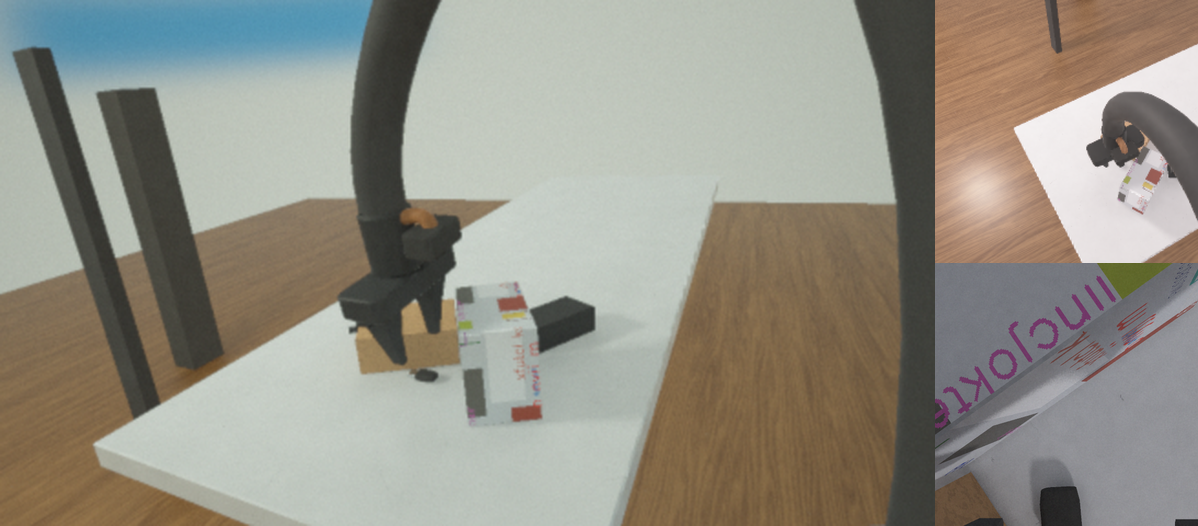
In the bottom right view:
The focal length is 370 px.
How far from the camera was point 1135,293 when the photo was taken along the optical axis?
0.069 metres

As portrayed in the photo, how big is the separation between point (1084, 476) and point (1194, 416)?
5.6cm

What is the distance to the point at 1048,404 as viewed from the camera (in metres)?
0.157

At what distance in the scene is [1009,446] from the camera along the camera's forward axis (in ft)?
0.579

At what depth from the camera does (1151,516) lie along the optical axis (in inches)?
6.50

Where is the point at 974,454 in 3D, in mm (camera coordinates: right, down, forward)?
(-38, 25, 155)

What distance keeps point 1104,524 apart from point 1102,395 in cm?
5.8

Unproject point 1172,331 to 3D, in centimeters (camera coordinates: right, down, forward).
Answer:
(4.6, -2.8, 16.1)

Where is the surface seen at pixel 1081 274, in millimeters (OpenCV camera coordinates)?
(3, -23, 71)

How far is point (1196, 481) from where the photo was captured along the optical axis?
0.161 m

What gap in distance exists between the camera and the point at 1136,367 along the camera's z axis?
0.540 feet

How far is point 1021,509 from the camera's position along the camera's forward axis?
176 millimetres

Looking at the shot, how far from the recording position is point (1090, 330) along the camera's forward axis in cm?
7.3

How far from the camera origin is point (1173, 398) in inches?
6.38
